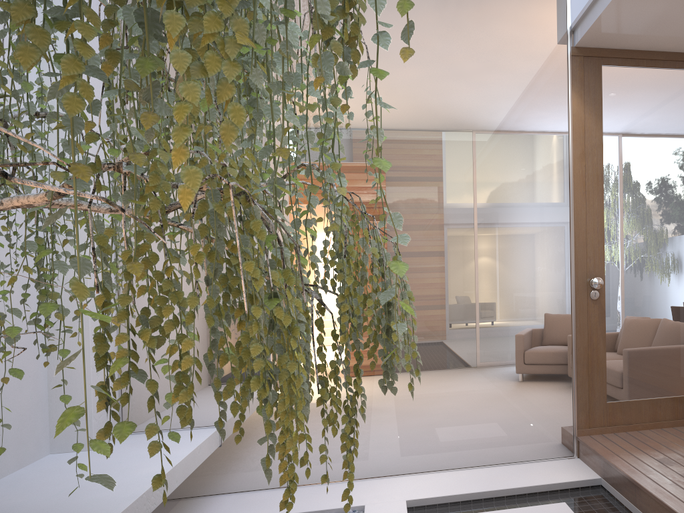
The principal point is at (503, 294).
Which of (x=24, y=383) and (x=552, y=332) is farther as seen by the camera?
(x=552, y=332)

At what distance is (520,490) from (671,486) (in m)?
0.85

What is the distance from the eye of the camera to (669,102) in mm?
3685

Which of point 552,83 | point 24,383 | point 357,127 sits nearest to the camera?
point 24,383

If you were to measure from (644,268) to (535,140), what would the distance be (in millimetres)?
1097

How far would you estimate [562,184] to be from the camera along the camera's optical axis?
354cm

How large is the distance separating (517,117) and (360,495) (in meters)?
2.38

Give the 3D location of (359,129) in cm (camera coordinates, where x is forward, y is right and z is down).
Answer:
(328, -84, -96)

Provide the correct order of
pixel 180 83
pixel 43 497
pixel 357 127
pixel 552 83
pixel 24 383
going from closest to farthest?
pixel 180 83, pixel 43 497, pixel 24 383, pixel 357 127, pixel 552 83

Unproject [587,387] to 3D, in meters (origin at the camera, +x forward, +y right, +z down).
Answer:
(3.58, 0.57, 0.59)

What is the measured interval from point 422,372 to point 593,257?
1280mm

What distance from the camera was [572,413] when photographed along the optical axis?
11.7ft

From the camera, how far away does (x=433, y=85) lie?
3.36 meters

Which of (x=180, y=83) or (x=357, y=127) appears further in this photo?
(x=357, y=127)

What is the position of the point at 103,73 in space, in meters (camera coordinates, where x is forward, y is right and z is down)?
(0.62, -0.44, -0.24)

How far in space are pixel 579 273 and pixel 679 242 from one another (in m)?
0.73

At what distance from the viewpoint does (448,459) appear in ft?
11.2

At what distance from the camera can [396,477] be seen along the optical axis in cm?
333

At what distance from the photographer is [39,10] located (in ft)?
8.79

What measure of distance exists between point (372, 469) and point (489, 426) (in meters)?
0.74

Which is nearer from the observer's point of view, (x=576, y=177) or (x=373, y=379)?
(x=373, y=379)

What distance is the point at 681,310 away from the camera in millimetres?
3726

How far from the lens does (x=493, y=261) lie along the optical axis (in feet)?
11.3
